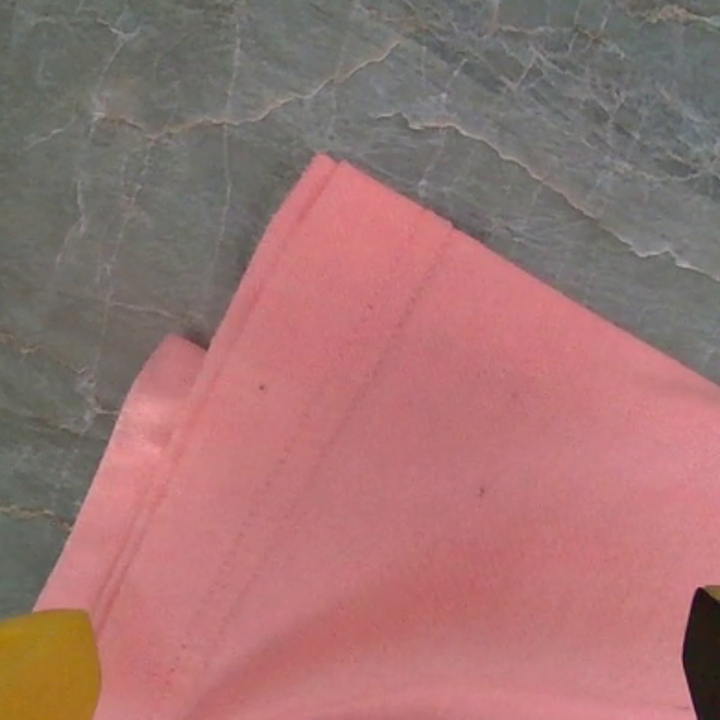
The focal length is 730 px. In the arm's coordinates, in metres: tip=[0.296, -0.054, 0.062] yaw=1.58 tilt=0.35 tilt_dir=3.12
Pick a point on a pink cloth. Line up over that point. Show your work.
Pink cloth: pixel (390, 551)
Spot straight below the gripper: (387, 509)
Offset right in the image: about 0.000 m
Offset up in the image: about -0.009 m
Image right, in the arm's axes = (cos(yaw), sin(yaw)) = (cos(1.58), sin(1.58)) = (-0.009, 1.000)
Image up, in the arm's axes = (-sin(yaw), cos(yaw)) = (-1.000, -0.009)
Move = offset right * image right + offset up * image up = 0.000 * (-0.009, 1.000) + (-0.009) * (-1.000, -0.009) = (0.009, 0.000) m
Goal = tip + move = (0.296, -0.054) + (0.009, 0.000) = (0.305, -0.054) m
Distance to move = sqrt(0.009^2 + 0.000^2) = 0.009 m
Lined up before moving (within 0.02 m)? 0.009 < 0.02, so yes
